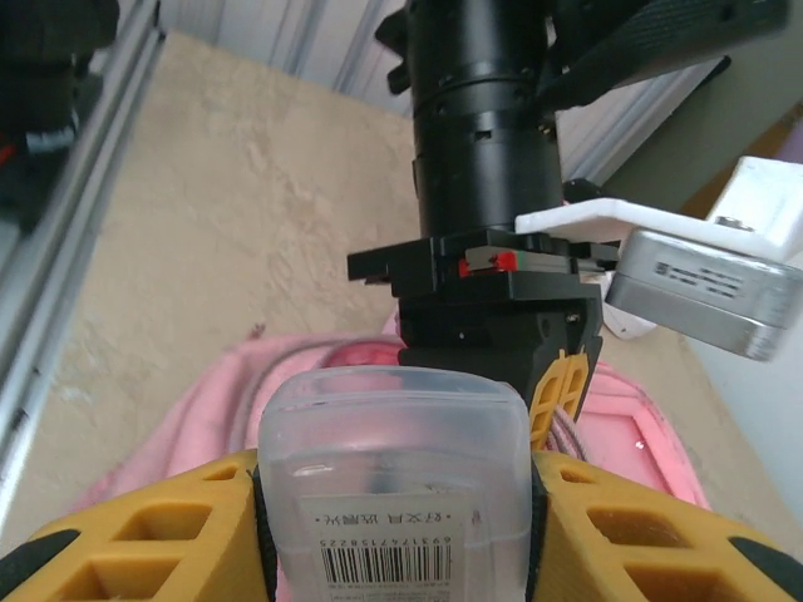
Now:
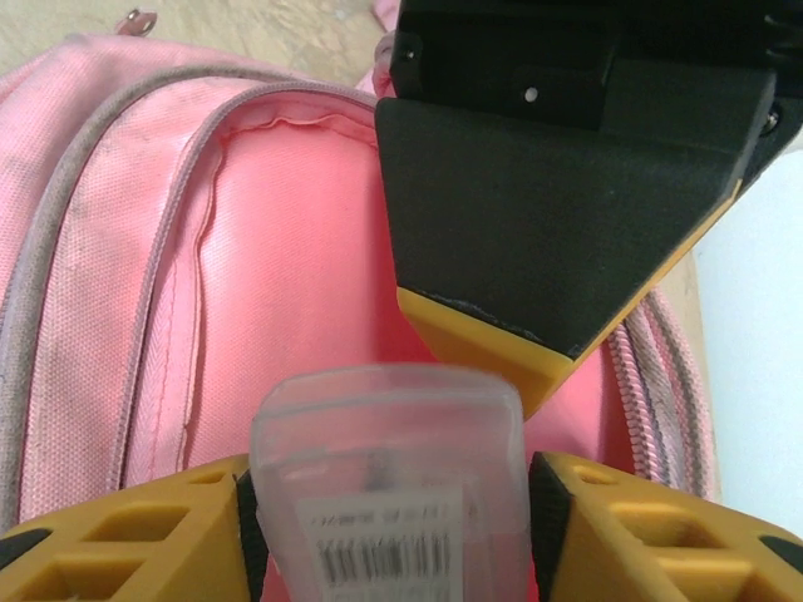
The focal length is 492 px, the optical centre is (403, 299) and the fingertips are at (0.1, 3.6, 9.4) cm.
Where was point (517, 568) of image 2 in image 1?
[517, 577]
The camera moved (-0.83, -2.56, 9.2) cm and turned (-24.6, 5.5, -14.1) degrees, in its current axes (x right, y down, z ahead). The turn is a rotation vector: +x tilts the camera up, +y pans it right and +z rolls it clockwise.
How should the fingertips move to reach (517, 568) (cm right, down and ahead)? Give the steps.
In image 1: (517, 577)
Lens distortion: small
Corrected for the turn = (517, 577) rotated by (24.6, -5.5, 14.1) degrees = (419, 352)
Disparity in y = 352 - 568 = -216 px
Pixels from centre = 352 - 299 = 53 px
Depth = (focal length × move down - pixels from centre × move ahead) / disparity = (492 × (-2.56) - 53 × 9.2) / (-216) = (-1259.52 - 487.6) / (-216) = -1747.12 / (-216) = 8.1 cm
Right of the camera = (x - centre x) × depth / focal length = (517 - 403) × 8.1 / 492 = 1.9 cm
Down from the camera = (y - centre y) × depth / focal length = (568 - 299) × 8.1 / 492 = 4.4 cm
From the fingertips = (right, down, depth) - fingertips = (1.9, 4.4, 8.1) - (0.1, 3.6, 9.4) = (1.8, 0.8, -1.3) cm
Would the fingertips close on that exact spot? yes
